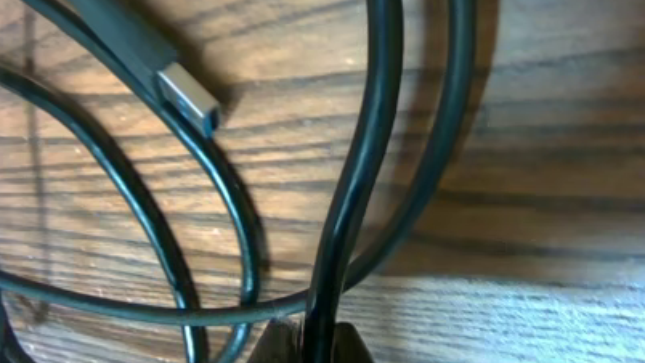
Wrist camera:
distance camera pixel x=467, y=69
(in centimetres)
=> 8.2 centimeters
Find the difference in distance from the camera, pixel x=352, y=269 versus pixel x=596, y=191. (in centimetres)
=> 2.2 centimeters
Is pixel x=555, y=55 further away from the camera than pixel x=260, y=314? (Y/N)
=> N
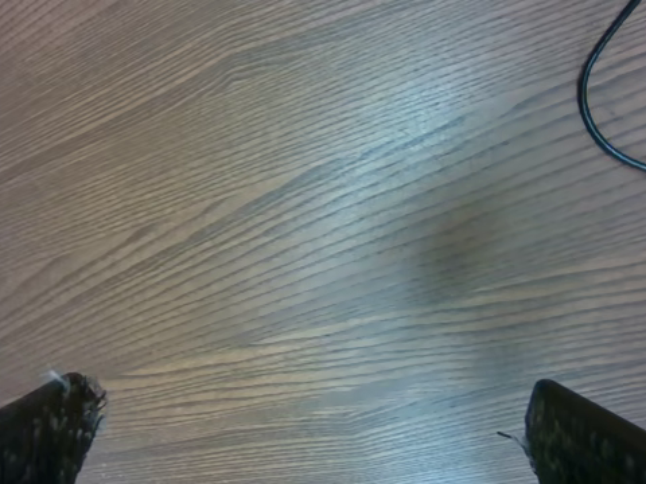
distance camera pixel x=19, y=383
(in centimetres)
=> 42.9 centimeters
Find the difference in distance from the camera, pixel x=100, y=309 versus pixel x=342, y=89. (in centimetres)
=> 7.8 centimeters
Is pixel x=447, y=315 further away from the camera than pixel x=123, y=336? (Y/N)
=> N
